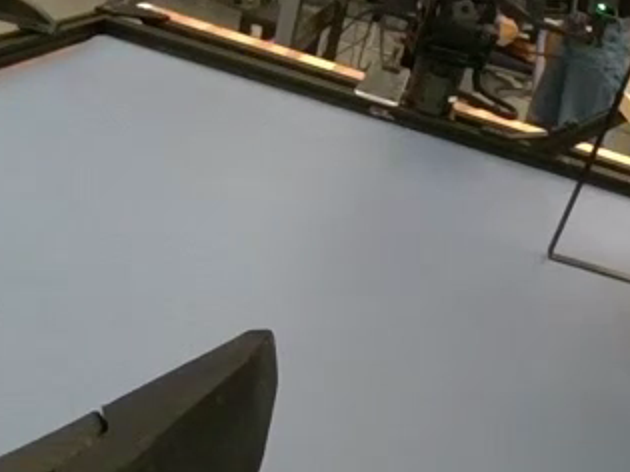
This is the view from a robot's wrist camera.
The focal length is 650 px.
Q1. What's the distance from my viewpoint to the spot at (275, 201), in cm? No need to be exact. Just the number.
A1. 53

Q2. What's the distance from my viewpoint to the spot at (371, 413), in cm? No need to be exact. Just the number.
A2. 35

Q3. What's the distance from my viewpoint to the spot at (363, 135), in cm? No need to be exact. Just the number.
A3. 73

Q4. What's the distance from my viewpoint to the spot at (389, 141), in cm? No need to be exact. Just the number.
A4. 73

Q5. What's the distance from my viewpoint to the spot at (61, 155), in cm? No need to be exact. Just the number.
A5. 52

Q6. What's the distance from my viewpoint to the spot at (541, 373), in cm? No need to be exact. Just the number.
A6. 41

